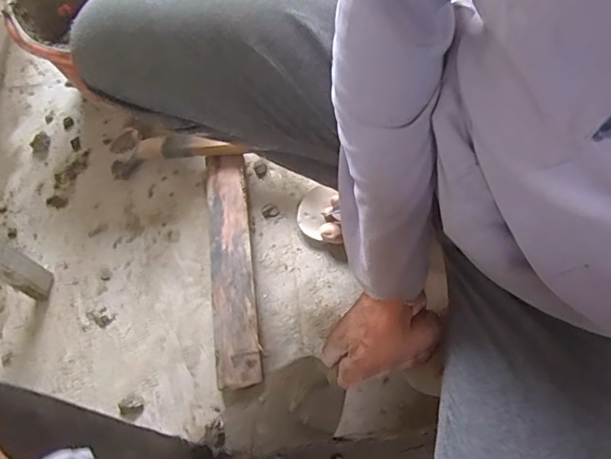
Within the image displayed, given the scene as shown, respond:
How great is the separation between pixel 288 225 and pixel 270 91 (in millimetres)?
290

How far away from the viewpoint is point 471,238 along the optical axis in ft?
1.083

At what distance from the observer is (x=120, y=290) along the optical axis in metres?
0.660

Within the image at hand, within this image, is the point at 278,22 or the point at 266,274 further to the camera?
the point at 266,274

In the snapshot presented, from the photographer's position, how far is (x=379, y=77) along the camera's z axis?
334 millimetres

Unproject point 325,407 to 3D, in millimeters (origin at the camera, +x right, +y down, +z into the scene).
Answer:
(22, 194, 534)

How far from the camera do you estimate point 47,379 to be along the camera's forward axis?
0.608m

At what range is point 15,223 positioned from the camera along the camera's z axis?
0.701 meters

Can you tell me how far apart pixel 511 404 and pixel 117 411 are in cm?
45.3

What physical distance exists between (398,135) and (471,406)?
200mm

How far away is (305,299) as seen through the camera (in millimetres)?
649

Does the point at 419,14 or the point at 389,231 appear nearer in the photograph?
the point at 419,14

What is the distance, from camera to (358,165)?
0.384 meters

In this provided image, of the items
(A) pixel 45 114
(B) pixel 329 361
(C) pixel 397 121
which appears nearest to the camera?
(C) pixel 397 121

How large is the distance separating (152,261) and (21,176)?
0.249 metres

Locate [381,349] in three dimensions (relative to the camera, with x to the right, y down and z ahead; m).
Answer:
(0.066, 0.103, 0.422)

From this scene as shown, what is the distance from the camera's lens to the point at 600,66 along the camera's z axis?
18.7 centimetres

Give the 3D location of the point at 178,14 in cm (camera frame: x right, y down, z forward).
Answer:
(-11.1, -18.7, 42.7)

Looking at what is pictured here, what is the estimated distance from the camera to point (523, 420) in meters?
0.324

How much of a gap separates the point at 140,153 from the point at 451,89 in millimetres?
517

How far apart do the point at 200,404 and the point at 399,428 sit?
0.784 ft

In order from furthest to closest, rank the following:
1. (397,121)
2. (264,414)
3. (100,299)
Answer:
(100,299)
(264,414)
(397,121)

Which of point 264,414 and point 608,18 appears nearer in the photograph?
point 608,18
